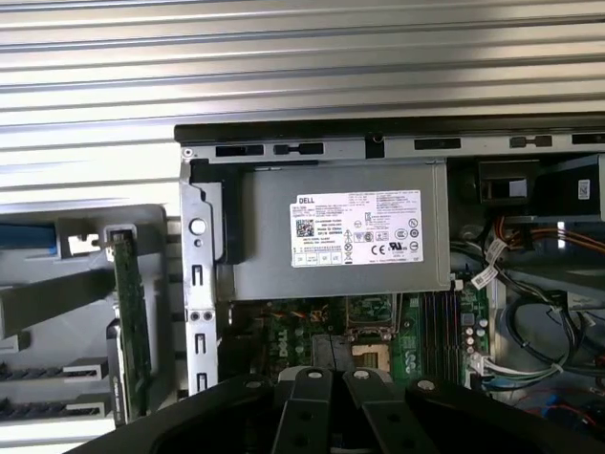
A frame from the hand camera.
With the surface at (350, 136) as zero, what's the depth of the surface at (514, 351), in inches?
6.5 inches.
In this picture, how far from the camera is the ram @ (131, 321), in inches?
12.4 inches.
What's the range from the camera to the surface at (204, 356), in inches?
8.2 inches.
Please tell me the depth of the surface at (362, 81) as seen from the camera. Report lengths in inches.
14.7 inches.
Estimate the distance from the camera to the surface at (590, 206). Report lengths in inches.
9.2 inches.
